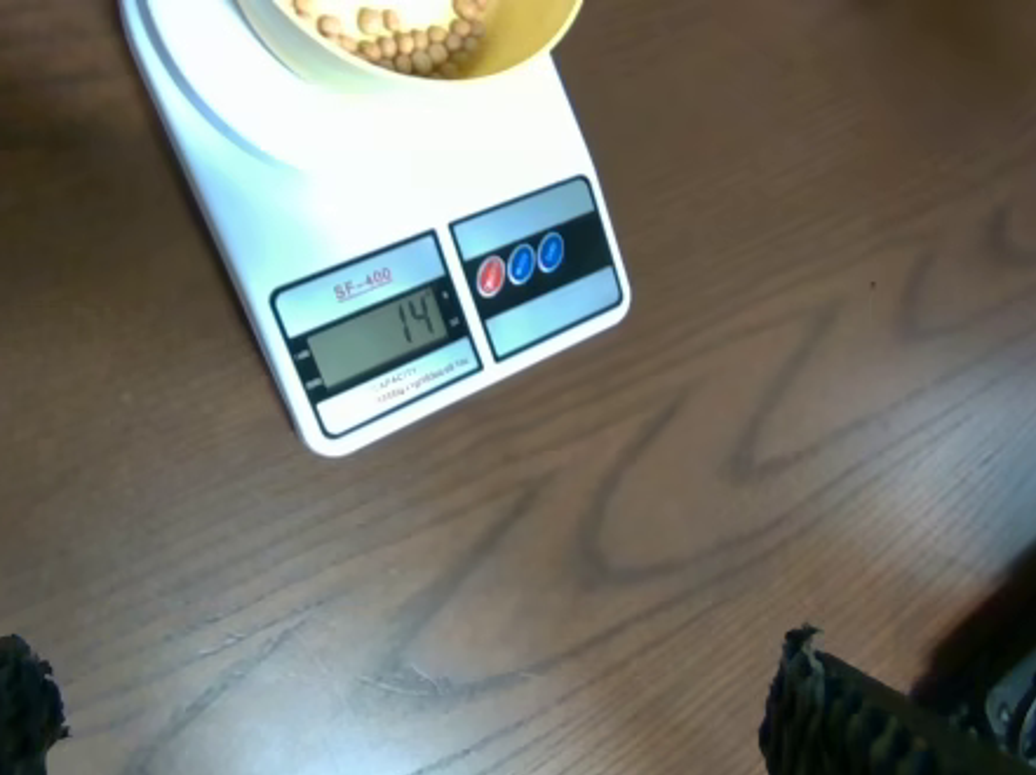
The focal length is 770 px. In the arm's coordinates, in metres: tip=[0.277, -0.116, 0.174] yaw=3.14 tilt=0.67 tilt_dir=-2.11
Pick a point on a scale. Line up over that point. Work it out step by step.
Scale: at (407, 219)
Where the gripper would land: (215, 569)
Offset right in the picture ≈ 0.059 m
Offset up in the picture ≈ 0.125 m
Picture right, in the arm's axes = (cos(yaw), sin(yaw)) = (cos(3.14), sin(3.14)) = (-1.000, 0.002)
Picture up, in the arm's axes = (-sin(yaw), cos(yaw)) = (-0.002, -1.000)
Move = offset right × picture right + offset up × picture up = 0.059 × (-1.000, 0.002) + 0.125 × (-0.002, -1.000) = (-0.059, -0.125) m
Target = tip + move = (0.277, -0.116) + (-0.059, -0.125) = (0.218, -0.241) m
Distance to move = √((-0.059)² + (-0.125)²) = 0.138 m
Lined up already (within 0.02 m)? 0.138 ≥ 0.02, so no
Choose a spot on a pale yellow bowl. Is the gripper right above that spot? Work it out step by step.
Pale yellow bowl: at (313, 55)
Where the gripper would land: (215, 569)
Offset right in the picture ≈ 0.011 m
Offset up in the picture ≈ 0.149 m
Picture right, in the arm's axes = (cos(yaw), sin(yaw)) = (cos(3.14), sin(3.14)) = (-1.000, 0.002)
Picture up, in the arm's axes = (-sin(yaw), cos(yaw)) = (-0.002, -1.000)
Move = offset right × picture right + offset up × picture up = 0.011 × (-1.000, 0.002) + 0.149 × (-0.002, -1.000) = (-0.011, -0.149) m
Target = tip + move = (0.277, -0.116) + (-0.011, -0.149) = (0.266, -0.265) m
Distance to move = √((-0.011)² + (-0.149)²) = 0.149 m
Lined up (within 0.02 m)? 0.149 ≥ 0.02, so no
